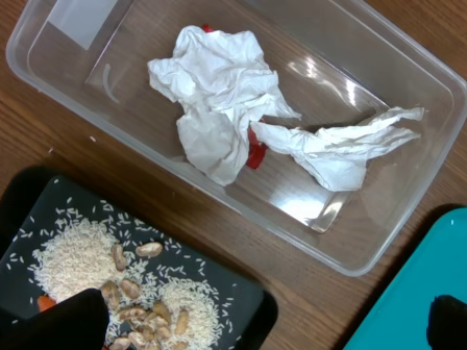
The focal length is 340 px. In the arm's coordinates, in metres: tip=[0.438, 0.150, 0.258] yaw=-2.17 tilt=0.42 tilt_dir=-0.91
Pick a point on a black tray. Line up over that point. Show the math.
Black tray: pixel (7, 300)
Spot straight below the gripper: (235, 210)
Gap right in the image ≈ -0.223 m
Gap up in the image ≈ -0.093 m
Image right, in the arm's axes = (cos(yaw), sin(yaw)) = (cos(-2.17), sin(-2.17)) = (-0.564, -0.826)
Image up, in the arm's axes = (-sin(yaw), cos(yaw)) = (0.826, -0.564)
Move = gap right × image right + gap up × image up = -0.223 × (-0.564, -0.826) + (-0.093) × (0.826, -0.564) = (0.049, 0.237) m
Goal = tip + move = (0.438, 0.150) + (0.049, 0.237) = (0.487, 0.387) m
Length of the move = √(0.049² + 0.237²) = 0.242 m
Lined up already (within 0.02 m)? 0.242 ≥ 0.02, so no
